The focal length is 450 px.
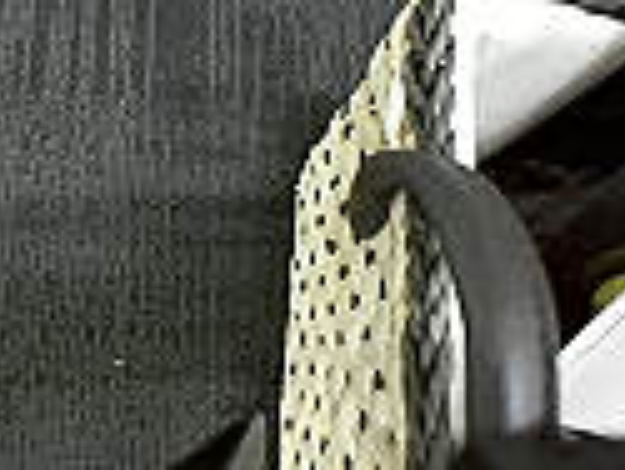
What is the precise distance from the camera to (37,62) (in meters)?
0.274

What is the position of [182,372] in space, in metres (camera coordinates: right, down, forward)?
(-0.073, 0.078, 0.253)

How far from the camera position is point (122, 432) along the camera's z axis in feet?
0.778

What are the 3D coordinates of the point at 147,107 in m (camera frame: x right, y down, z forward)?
(-0.104, -0.080, 0.286)

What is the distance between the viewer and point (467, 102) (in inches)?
5.28

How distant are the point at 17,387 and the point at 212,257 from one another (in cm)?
12.0

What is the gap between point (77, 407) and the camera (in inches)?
9.23

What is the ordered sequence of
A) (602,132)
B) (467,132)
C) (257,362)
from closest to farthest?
1. (467,132)
2. (602,132)
3. (257,362)

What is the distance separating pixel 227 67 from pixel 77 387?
21.8 cm

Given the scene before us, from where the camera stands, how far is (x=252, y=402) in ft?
0.850

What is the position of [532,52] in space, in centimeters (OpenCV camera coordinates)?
(8.5, -7.0, 17.3)

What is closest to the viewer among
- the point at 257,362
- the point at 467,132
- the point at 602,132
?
the point at 467,132

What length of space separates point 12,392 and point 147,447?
7.4cm

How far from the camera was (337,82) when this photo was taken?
330mm

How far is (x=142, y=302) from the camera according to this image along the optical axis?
256 mm

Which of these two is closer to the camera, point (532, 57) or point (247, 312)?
point (532, 57)

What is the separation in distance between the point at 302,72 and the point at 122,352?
0.220 metres

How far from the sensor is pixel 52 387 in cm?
23.4

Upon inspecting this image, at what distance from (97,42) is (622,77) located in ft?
0.940

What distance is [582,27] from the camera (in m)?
0.161

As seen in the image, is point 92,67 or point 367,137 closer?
point 367,137

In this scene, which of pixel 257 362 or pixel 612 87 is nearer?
pixel 612 87
